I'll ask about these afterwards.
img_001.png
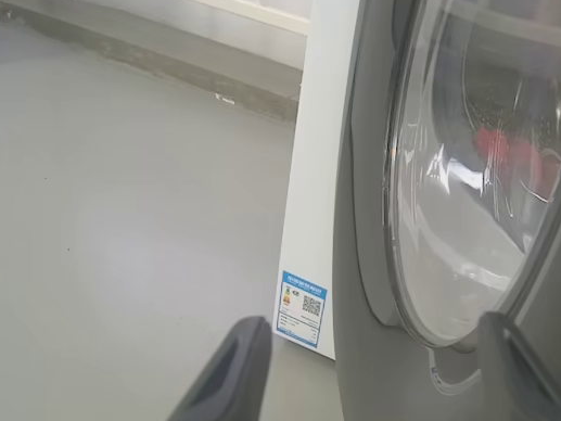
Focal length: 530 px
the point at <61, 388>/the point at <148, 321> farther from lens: the point at <148, 321>
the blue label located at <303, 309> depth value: 74.5cm
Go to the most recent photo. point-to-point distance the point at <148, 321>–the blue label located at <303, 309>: 25.5cm
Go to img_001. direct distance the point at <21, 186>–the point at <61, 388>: 57.0cm
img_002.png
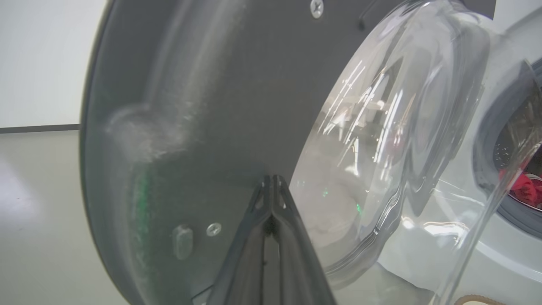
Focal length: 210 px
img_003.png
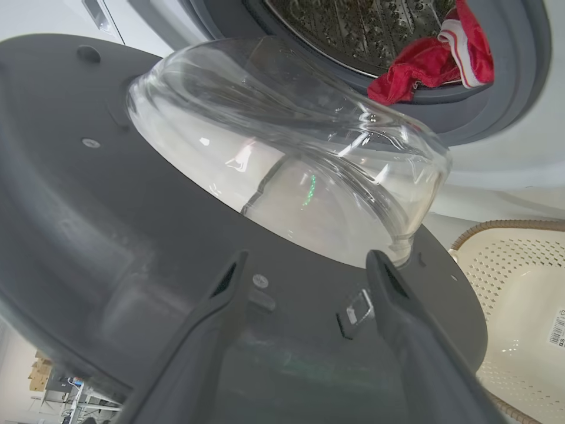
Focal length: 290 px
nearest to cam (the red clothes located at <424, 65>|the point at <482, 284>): the red clothes located at <424, 65>
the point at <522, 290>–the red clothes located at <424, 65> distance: 41.0cm
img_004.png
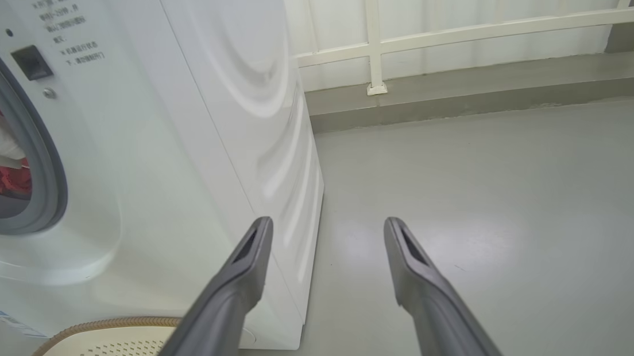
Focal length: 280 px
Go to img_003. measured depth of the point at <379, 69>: 41.8cm
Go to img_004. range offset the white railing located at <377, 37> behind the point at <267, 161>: 67.2cm
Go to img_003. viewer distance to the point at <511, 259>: 46.4cm
